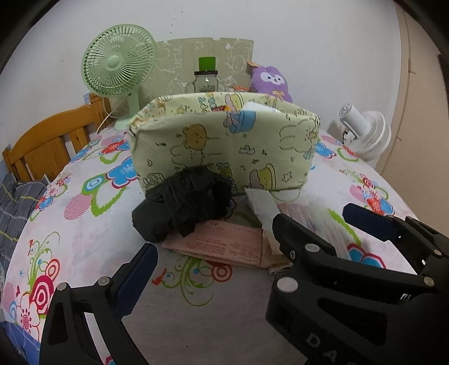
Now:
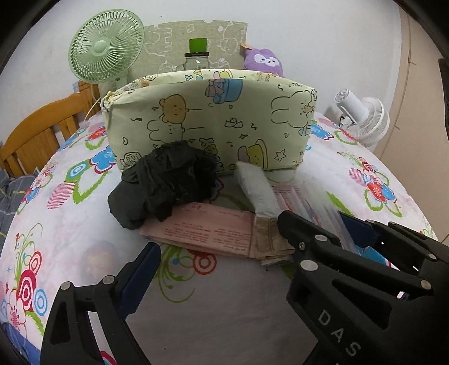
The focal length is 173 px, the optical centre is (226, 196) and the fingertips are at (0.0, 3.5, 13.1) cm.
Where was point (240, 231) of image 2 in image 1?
[252, 244]
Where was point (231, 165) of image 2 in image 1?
[243, 186]
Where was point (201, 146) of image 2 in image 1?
[217, 170]
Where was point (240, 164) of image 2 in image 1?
[251, 190]
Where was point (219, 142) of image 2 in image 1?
[233, 166]
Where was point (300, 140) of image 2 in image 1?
[304, 163]
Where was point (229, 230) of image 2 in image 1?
[243, 244]
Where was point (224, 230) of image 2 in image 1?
[238, 243]
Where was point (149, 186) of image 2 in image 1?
[174, 205]
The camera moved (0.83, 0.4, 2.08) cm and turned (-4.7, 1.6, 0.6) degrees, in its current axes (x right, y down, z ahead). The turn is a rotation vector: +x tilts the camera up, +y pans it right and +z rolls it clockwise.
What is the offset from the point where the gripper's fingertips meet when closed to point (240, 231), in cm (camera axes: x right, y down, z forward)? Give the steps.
Match in image 1: (252, 244)
Lens distortion: small
Without the rotation = (252, 244) rotated by (4.7, -1.6, -0.6) degrees = (247, 229)
Disparity in x = 247 - 240 = 7 px, too small to triangulate
Depth ≈ 12.6 cm
Right of the camera = (x - centre x) × depth / focal length = (240 - 226) × 12.6 / 173 = 1.0 cm
Down from the camera = (y - centre y) × depth / focal length = (231 - 196) × 12.6 / 173 = 2.5 cm
Offset = (right, down, depth) - fingertips = (1.0, 2.5, 12.6) - (0.0, 3.5, 13.1) = (1.0, -1.0, -0.5) cm
Would closing now pinch that exact spot? yes
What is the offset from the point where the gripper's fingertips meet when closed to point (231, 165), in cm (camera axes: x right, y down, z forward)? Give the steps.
Match in image 1: (243, 186)
Lens distortion: small
Without the rotation = (243, 186) rotated by (4.7, -1.6, -0.6) degrees = (238, 172)
Disparity in x = 238 - 231 = 7 px, too small to triangulate
Depth ≈ 16.8 cm
Right of the camera = (x - centre x) × depth / focal length = (231 - 226) × 16.8 / 173 = 0.5 cm
Down from the camera = (y - centre y) × depth / focal length = (165 - 196) × 16.8 / 173 = -3.0 cm
Offset = (right, down, depth) - fingertips = (0.5, -3.0, 16.8) - (0.0, 3.5, 13.1) = (0.5, -6.5, 3.7) cm
Would closing now pinch that exact spot? no
